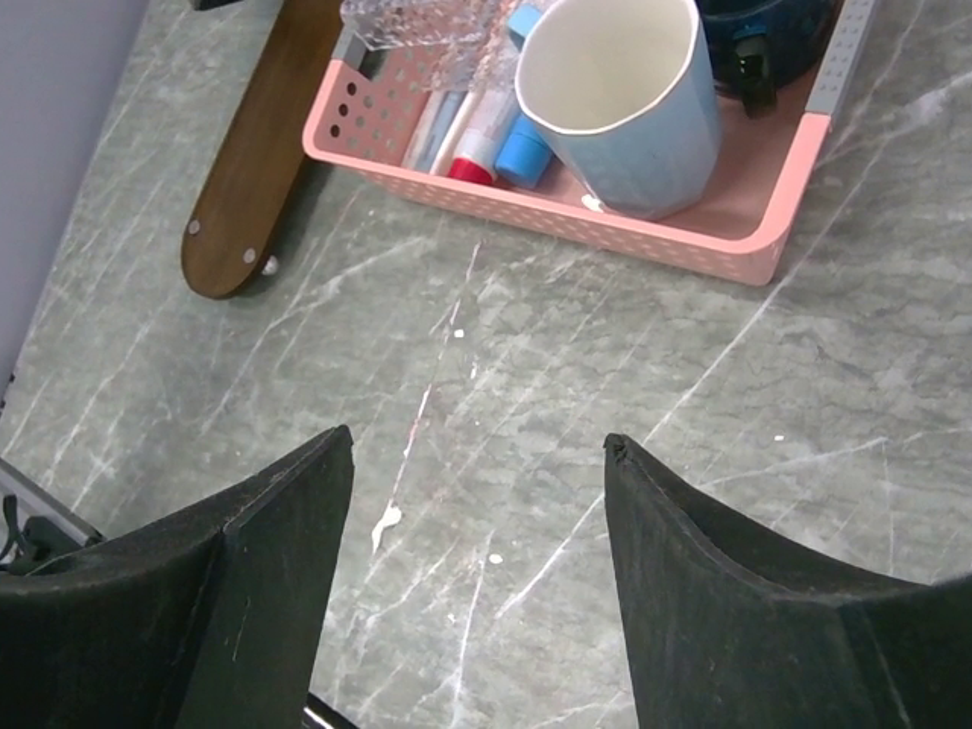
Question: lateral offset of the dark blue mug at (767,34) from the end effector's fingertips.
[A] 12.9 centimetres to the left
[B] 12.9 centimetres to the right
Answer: B

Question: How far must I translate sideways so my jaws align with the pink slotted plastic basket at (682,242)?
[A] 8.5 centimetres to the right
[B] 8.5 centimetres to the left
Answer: A

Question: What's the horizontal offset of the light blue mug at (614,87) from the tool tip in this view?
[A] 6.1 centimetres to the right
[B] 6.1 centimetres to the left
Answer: A

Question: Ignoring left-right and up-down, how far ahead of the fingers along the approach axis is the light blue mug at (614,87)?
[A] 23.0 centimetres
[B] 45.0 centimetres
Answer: A

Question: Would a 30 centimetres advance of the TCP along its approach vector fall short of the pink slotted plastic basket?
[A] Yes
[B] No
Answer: B

